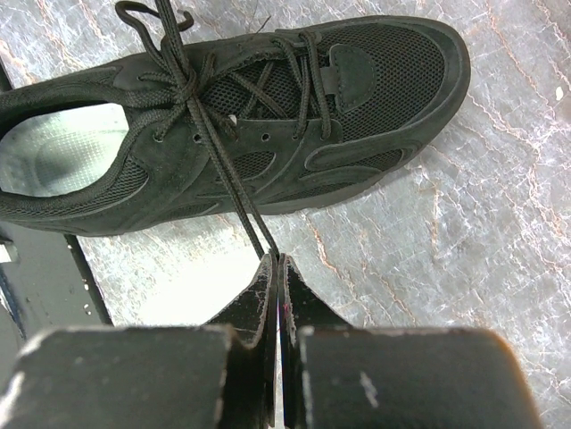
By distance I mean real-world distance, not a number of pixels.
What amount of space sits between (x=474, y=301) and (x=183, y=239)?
0.212 metres

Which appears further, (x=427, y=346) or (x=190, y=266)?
(x=190, y=266)

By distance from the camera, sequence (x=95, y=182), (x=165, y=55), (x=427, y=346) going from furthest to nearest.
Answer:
(x=95, y=182)
(x=165, y=55)
(x=427, y=346)

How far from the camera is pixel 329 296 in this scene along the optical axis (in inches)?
9.85

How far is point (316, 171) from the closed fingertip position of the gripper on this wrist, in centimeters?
6.1

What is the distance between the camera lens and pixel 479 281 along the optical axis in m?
0.244

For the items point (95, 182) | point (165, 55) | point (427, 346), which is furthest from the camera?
point (95, 182)

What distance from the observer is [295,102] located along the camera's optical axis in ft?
0.530

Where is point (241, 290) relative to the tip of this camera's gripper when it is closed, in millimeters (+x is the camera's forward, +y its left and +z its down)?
(104, 29, 33)

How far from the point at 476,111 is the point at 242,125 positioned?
0.174 metres

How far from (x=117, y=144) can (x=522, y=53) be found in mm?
264

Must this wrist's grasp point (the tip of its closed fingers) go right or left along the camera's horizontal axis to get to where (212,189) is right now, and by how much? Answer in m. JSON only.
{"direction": "left", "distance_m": 0.033}

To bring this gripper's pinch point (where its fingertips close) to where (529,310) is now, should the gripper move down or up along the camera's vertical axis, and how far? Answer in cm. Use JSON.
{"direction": "down", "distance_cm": 4.6}

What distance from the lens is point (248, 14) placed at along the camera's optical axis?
23.6 cm

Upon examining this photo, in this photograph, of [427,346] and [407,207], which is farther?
[407,207]

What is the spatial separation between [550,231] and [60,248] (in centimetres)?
35.1

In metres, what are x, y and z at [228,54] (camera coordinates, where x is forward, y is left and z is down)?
(0.148, 0.024, -0.069)

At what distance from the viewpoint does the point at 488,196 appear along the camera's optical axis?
0.239 meters

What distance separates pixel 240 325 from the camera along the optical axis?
0.078 meters

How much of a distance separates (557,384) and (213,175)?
28.0 cm

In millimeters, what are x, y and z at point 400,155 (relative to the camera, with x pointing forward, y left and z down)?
(196, -65, -34)

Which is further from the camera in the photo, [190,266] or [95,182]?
[190,266]

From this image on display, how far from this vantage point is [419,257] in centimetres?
24.5

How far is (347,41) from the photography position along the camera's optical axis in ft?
0.546

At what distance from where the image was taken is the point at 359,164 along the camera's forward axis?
7.56 inches

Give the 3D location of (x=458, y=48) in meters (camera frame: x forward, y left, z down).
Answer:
(0.175, -0.088, -0.084)

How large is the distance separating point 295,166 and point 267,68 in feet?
0.159
